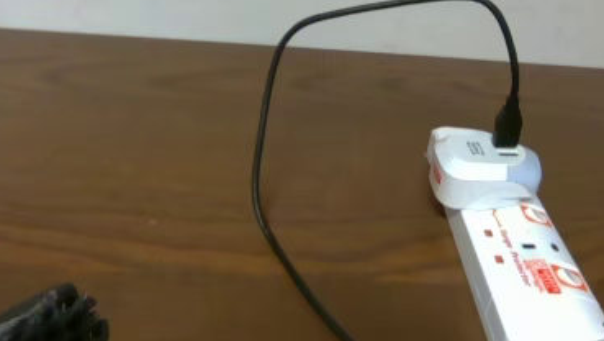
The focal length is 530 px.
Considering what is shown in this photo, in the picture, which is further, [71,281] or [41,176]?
[41,176]

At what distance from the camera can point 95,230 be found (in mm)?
355

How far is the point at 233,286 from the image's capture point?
319 millimetres

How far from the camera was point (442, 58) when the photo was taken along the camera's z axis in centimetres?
60.3

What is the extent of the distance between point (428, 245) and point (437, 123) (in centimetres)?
16.2

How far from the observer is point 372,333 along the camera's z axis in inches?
11.54

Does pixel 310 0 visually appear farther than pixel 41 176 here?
Yes

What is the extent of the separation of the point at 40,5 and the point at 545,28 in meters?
0.575

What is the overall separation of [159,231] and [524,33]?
0.472 metres

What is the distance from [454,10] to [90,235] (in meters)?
0.446

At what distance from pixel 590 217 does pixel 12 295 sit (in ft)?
1.240

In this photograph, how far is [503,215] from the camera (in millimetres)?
330

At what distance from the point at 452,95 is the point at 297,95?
157 mm

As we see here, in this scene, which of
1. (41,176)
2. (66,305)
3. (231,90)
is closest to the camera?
(66,305)

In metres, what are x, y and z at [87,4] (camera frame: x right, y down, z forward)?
(-0.236, -0.184, 0.594)

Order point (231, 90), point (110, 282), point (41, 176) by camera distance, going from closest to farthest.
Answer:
point (110, 282) → point (41, 176) → point (231, 90)

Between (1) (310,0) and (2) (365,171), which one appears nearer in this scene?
(2) (365,171)

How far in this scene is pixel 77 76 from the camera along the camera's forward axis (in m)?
0.528

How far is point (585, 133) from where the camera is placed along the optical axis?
0.473 meters

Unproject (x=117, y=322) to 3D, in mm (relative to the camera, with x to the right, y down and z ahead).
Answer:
(-98, 80, 298)

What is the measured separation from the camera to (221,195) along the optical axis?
0.385 meters

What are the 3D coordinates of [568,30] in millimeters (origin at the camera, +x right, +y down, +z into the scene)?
(315, -165, 593)

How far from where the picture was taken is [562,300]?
27.8cm
